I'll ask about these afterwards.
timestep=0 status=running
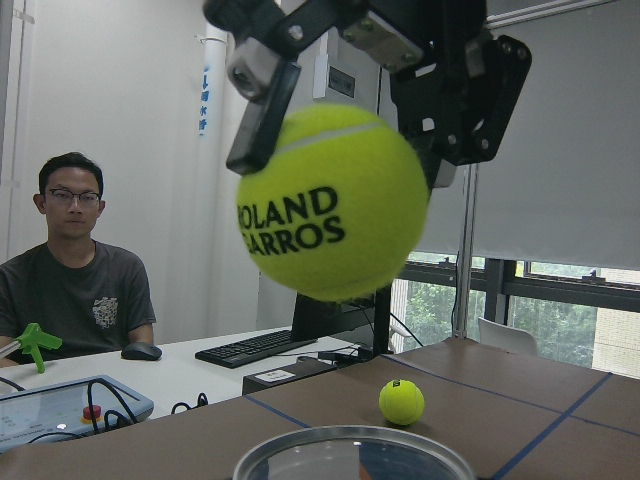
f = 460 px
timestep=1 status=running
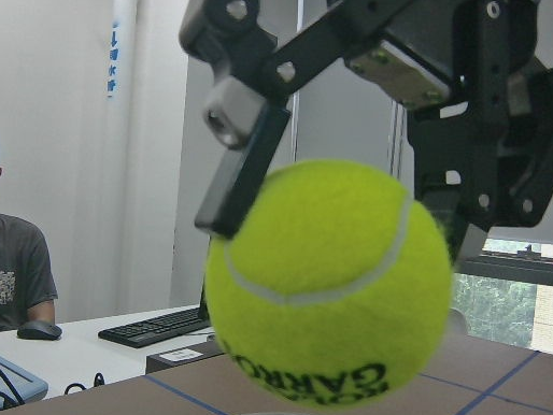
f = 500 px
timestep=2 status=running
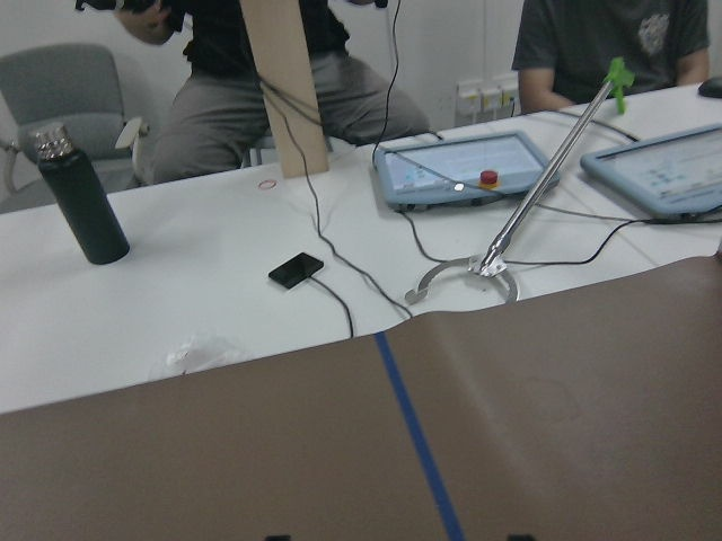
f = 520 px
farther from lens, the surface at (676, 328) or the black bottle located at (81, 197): the black bottle located at (81, 197)
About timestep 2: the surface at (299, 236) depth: 0.69 metres
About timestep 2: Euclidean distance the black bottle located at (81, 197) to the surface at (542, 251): 0.55 metres
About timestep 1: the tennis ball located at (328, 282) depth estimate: 0.12 metres
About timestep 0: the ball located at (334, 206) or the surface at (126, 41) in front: the ball located at (334, 206)
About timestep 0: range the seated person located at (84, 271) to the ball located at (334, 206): 1.55 metres
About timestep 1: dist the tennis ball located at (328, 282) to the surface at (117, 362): 1.08 metres
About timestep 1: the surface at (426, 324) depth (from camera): 0.13 metres
